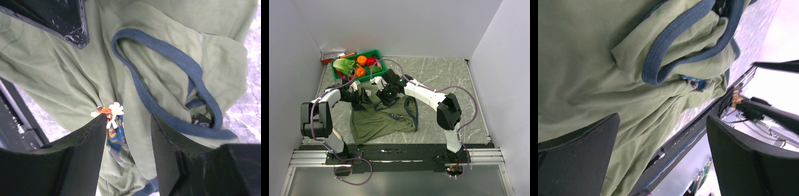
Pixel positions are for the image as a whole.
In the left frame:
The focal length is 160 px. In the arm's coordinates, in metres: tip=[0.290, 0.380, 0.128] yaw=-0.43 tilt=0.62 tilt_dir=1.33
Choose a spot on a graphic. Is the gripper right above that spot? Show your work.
Graphic: pixel (117, 137)
Spot straight below the gripper: (137, 96)
Error right in the picture ≈ -0.035 m
Error up in the picture ≈ -0.077 m
Picture right, in the arm's axes = (cos(yaw), sin(yaw)) = (cos(-0.43), sin(-0.43)) = (0.909, -0.417)
Picture up, in the arm's axes = (-sin(yaw), cos(yaw)) = (0.417, 0.909)
Move = error right · picture right + error up · picture up = -0.035 · (0.909, -0.417) + (-0.077) · (0.417, 0.909) = (-0.064, -0.055) m
Target = tip + move = (0.290, 0.380) + (-0.064, -0.055) = (0.226, 0.325) m
Length of the move = √((-0.064)² + (-0.055)²) = 0.084 m
Lined up (within 0.02 m)? 0.084 ≥ 0.02, so no
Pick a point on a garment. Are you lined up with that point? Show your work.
Garment: pixel (61, 82)
Spot straight below the gripper: (137, 96)
Error right in the picture ≈ -0.129 m
Error up in the picture ≈ 0.012 m
Picture right, in the arm's axes = (cos(yaw), sin(yaw)) = (cos(-0.43), sin(-0.43)) = (0.909, -0.417)
Picture up, in the arm's axes = (-sin(yaw), cos(yaw)) = (0.417, 0.909)
Move = error right · picture right + error up · picture up = -0.129 · (0.909, -0.417) + 0.012 · (0.417, 0.909) = (-0.112, 0.065) m
Target = tip + move = (0.290, 0.380) + (-0.112, 0.065) = (0.178, 0.445) m
Length of the move = √((-0.112)² + 0.065²) = 0.129 m
Lined up (within 0.02 m)? 0.129 ≥ 0.02, so no
